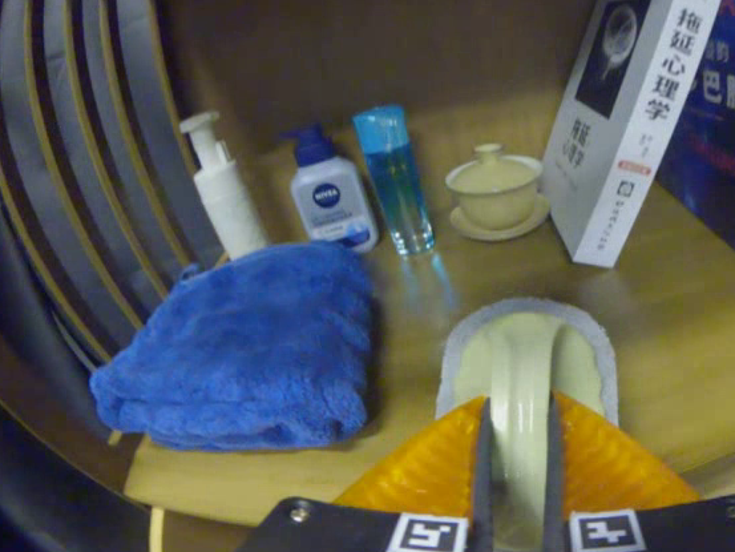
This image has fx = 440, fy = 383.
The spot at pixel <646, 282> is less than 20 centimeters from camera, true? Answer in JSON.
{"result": false}
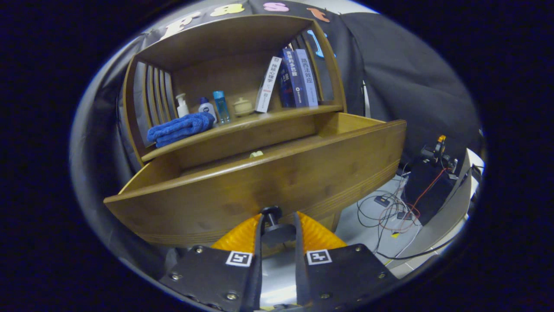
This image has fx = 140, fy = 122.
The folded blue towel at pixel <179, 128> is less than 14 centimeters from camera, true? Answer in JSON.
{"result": false}
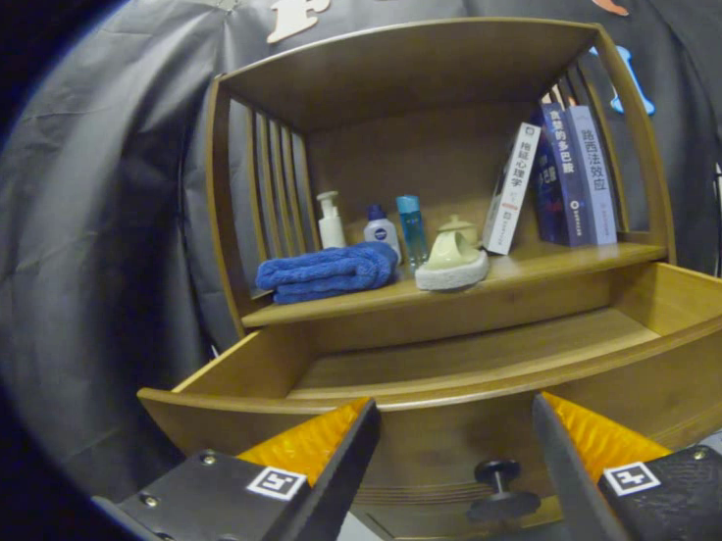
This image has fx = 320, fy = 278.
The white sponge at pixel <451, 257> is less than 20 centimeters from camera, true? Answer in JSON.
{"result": false}
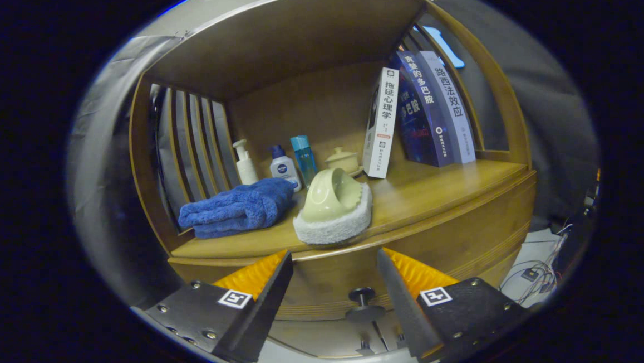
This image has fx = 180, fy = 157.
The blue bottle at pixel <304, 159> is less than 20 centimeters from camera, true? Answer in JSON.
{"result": false}
